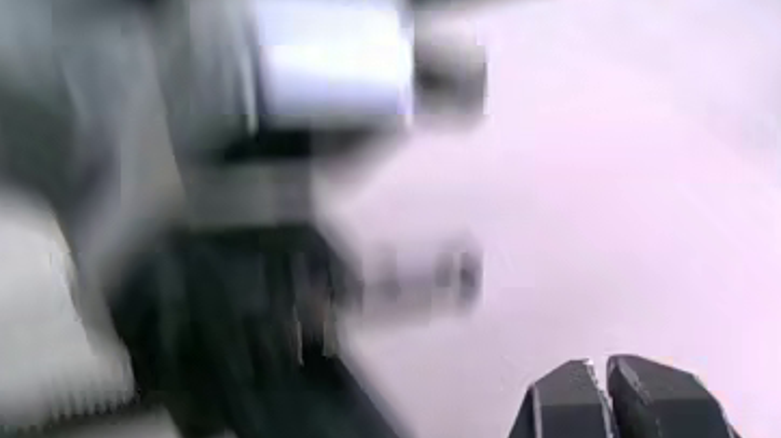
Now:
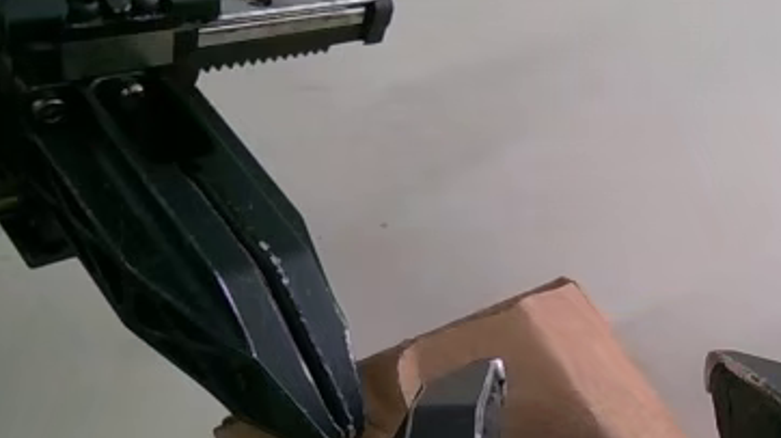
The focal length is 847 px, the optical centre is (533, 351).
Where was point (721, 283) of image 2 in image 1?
out of view
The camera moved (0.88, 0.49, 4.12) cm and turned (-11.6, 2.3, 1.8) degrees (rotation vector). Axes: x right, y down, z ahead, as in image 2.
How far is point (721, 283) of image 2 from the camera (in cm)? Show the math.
Match in image 1: out of view, so can't triangulate
Depth by eye ≈ 21.8 cm
